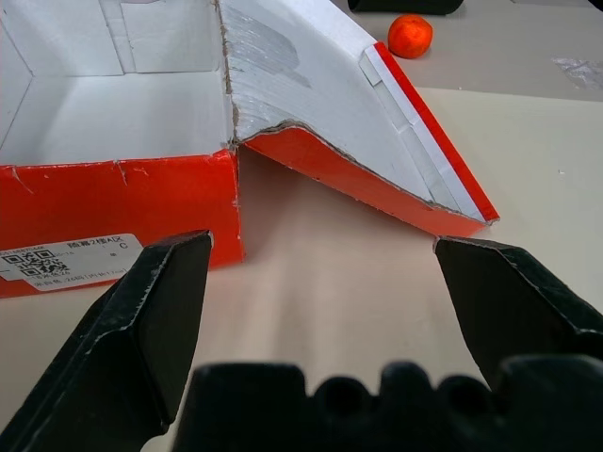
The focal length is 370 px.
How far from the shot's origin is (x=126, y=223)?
139 mm

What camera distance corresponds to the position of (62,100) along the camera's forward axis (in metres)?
0.263

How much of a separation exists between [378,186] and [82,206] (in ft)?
0.362

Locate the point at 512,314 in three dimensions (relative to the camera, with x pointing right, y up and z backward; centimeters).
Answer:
(4.1, -1.7, -7.1)

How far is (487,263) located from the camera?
0.257ft

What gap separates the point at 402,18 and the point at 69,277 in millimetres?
357

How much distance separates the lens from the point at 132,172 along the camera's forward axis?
119 mm

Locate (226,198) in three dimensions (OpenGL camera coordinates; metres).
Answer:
(-0.026, 0.010, -0.138)

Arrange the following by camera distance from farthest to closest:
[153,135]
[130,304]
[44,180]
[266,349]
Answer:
1. [153,135]
2. [266,349]
3. [44,180]
4. [130,304]

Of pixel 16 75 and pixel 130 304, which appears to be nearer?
pixel 130 304

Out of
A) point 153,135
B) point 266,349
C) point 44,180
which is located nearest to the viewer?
point 44,180

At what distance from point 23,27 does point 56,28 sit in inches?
0.74

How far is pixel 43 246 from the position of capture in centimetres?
14.1

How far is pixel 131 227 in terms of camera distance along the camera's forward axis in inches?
5.55

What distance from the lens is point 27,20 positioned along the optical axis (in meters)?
0.243

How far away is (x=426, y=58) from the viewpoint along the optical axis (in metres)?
0.369

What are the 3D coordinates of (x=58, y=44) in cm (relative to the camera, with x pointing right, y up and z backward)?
(-16.9, 12.7, -26.0)

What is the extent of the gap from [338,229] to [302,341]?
6.7 cm

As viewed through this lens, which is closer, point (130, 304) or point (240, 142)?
point (130, 304)

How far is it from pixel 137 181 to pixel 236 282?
7.8 centimetres

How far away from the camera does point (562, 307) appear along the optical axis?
6.1 centimetres

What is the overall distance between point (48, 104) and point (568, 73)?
463mm

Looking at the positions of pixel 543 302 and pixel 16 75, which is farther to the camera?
pixel 16 75
